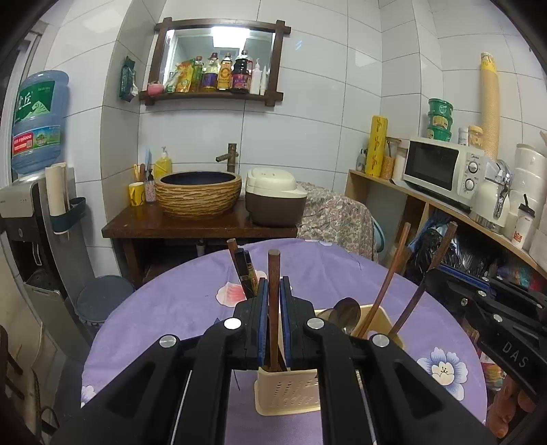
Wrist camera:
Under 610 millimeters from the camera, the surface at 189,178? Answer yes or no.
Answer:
No.
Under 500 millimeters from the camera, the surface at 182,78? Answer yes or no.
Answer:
No.
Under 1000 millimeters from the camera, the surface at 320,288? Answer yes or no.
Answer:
Yes.
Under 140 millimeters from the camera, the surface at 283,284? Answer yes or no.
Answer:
Yes.
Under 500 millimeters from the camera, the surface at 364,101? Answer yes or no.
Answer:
No.
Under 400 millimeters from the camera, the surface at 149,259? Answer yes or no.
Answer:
No.
